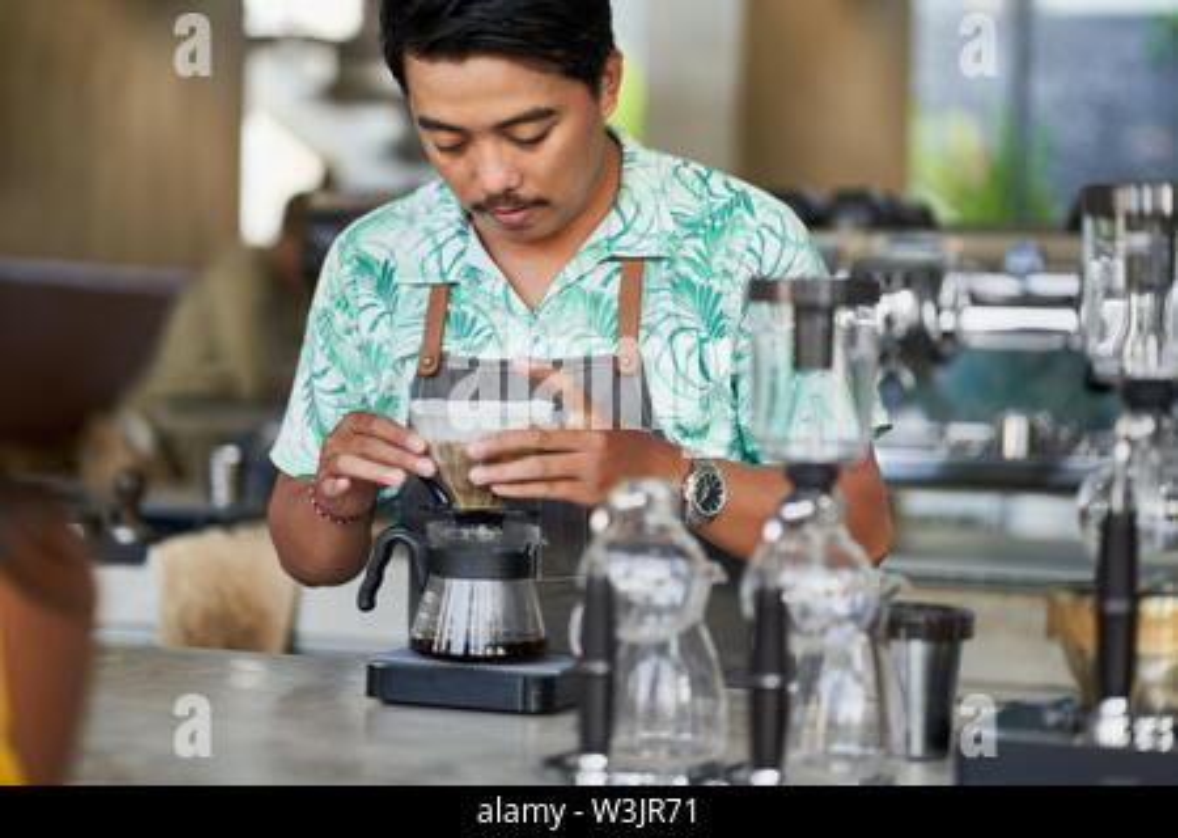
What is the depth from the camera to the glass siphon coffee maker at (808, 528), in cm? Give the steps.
Edge pixels: (811, 277), (817, 785)
Real span across the line of sight ≈ 34.4 cm
Apparent span = √((817 − 811)² + (785 − 277)²) = 508 px
Focal length ≈ 2870 px
Depth = focal length × real span ÷ apparent span = 2870 × 34.4 ÷ 508 = 194.3 cm
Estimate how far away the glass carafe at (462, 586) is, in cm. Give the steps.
Edge pixels: (356, 597), (539, 597)
Real span across the line of sight ≈ 14.3 cm
Apparent span = 539 − 356 = 183 px
Depth = focal length × real span ÷ apparent span = 2870 × 14.3 ÷ 183 = 224.3 cm
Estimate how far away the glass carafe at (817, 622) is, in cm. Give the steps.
Edge pixels: (806, 494), (819, 783)
Real span across the line of sight ≈ 19.7 cm
Apparent span = √((819 − 806)² + (783 − 494)²) = 289 px
Depth = focal length × real span ÷ apparent span = 2870 × 19.7 ÷ 289 = 195.6 cm
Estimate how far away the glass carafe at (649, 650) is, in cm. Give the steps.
Edge pixels: (641, 478), (668, 783)
Real span across the line of sight ≈ 20.8 cm
Apparent span = √((668 − 641)² + (783 − 478)²) = 306 px
Depth = focal length × real span ÷ apparent span = 2870 × 20.8 ÷ 306 = 195.1 cm
